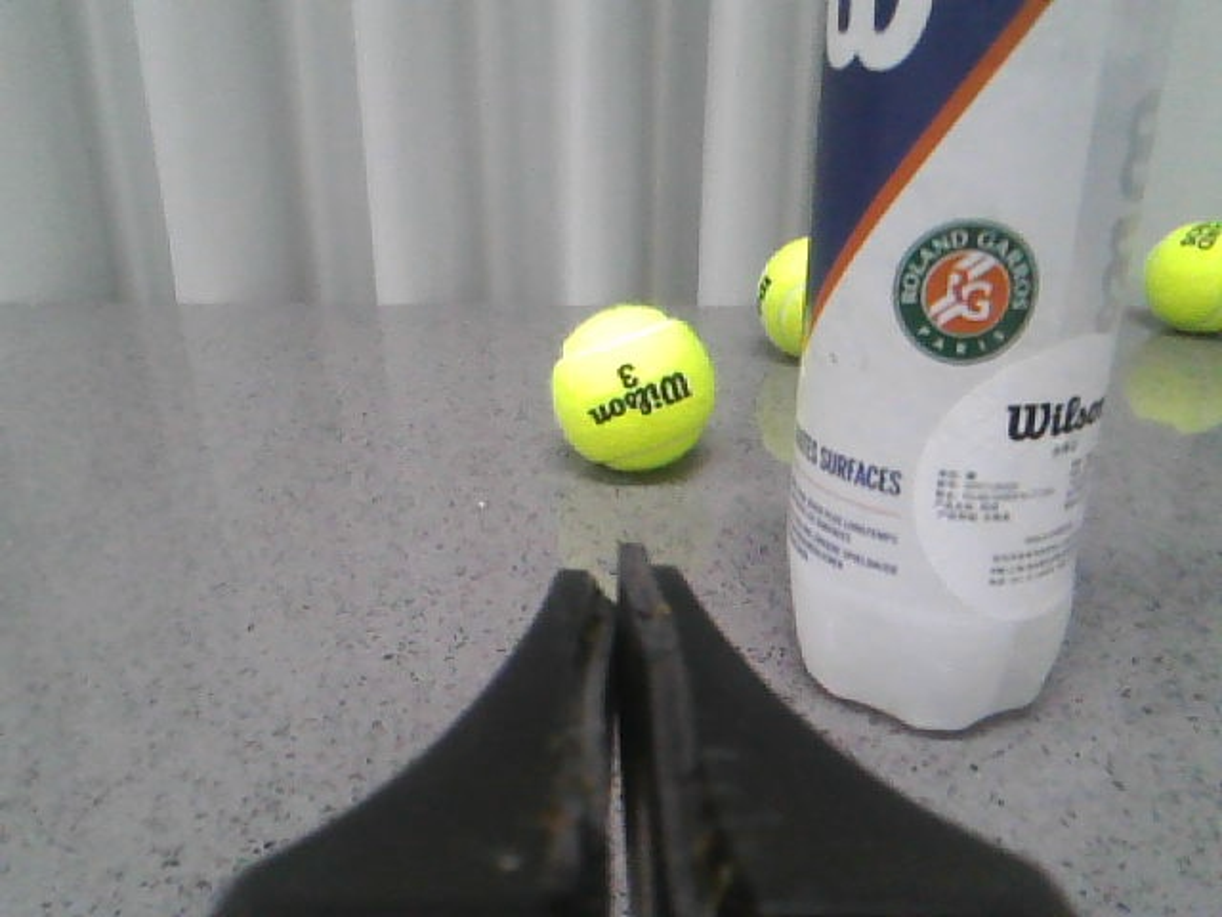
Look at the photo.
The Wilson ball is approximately 0.07m in width.
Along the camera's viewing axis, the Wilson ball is 0.36m out.
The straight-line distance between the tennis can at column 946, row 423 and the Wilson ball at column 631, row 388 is 0.17m.
